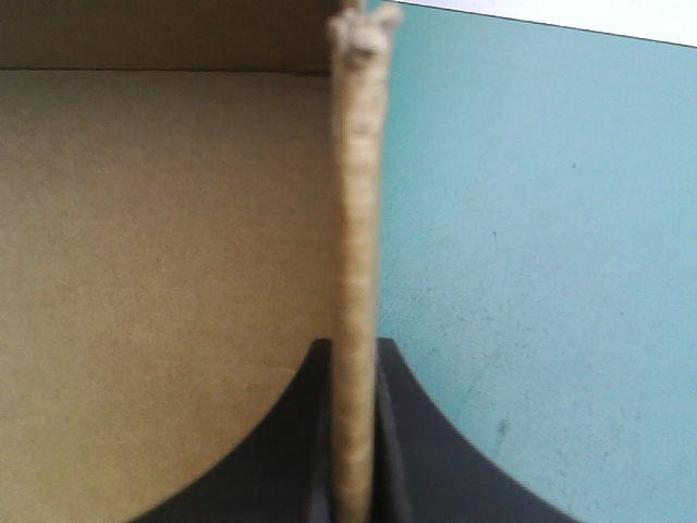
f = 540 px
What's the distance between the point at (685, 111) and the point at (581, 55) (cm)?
9.6 cm
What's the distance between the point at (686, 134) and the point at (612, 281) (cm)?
14.1 cm
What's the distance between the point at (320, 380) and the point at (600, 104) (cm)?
44.1 cm
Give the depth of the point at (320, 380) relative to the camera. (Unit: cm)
9.8 cm
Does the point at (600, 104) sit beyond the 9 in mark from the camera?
yes
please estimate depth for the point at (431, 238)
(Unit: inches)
17.2 in
